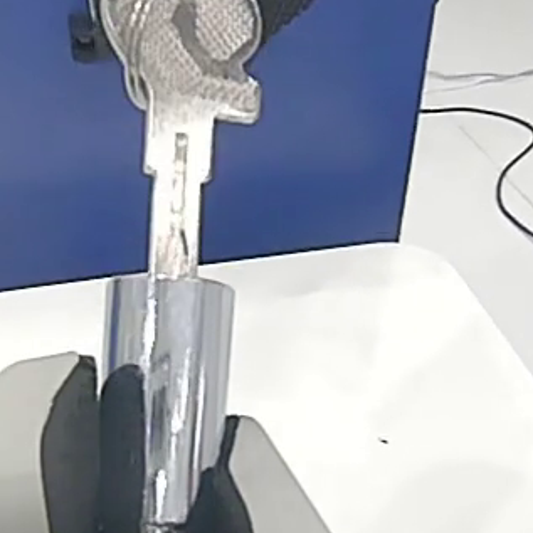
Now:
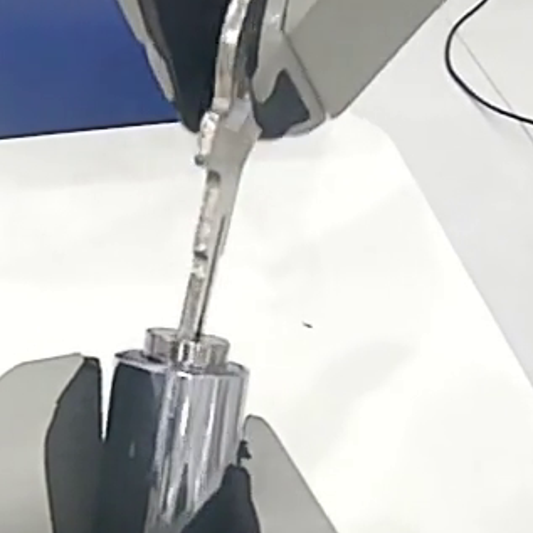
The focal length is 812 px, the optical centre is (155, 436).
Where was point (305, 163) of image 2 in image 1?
[370, 291]
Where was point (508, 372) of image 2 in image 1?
out of view
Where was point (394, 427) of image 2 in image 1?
out of view
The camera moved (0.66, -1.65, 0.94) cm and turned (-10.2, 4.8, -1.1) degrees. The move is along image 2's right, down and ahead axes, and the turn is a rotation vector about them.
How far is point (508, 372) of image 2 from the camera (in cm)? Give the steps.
In image 1: out of view, so can't triangulate
Depth ≈ 47.5 cm
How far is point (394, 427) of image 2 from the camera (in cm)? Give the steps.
In image 1: out of view, so can't triangulate
Depth ≈ 45.4 cm
